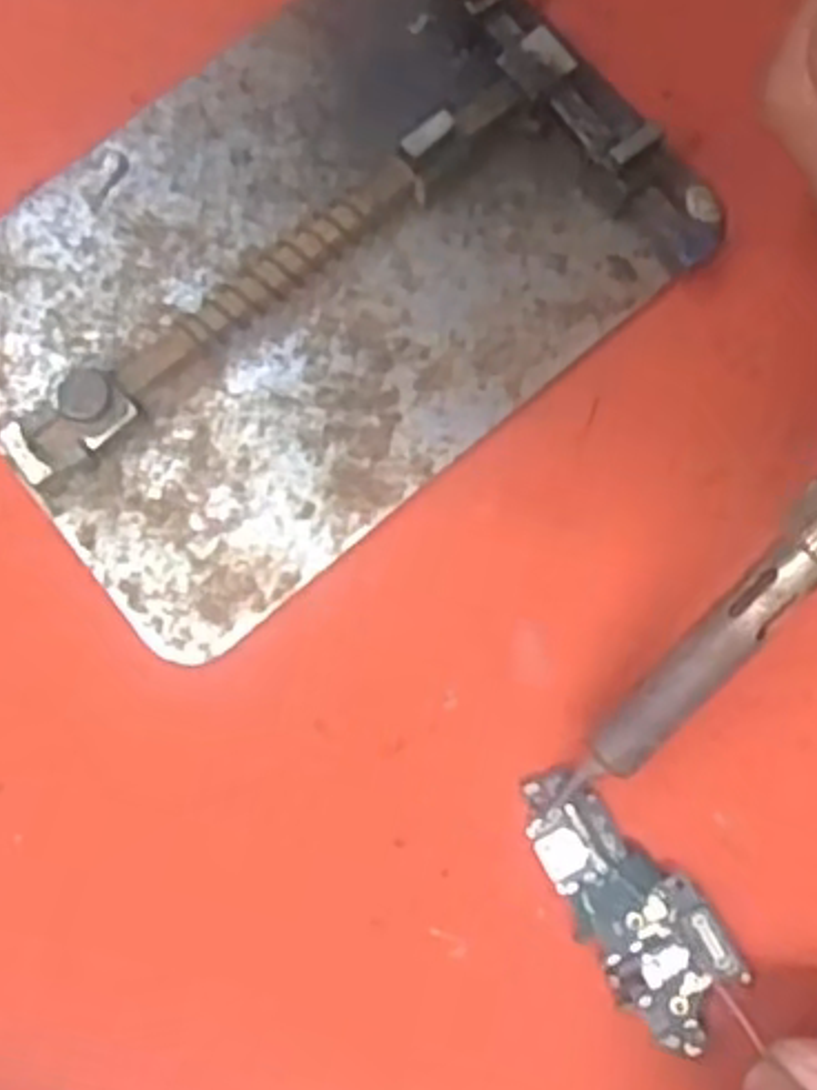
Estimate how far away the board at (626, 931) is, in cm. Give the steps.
Endpoints: (535, 777), (707, 1049)
Real size: about 4.8 cm
Size in pixels = sqrt((707 - 535)^2 + (1049 - 777)^2) = 322 px
Focal length: about 1270 px
Distance from the camera = focal length * real size / size in pixels = 1270 * 4.8 / 322 = 18.9 cm
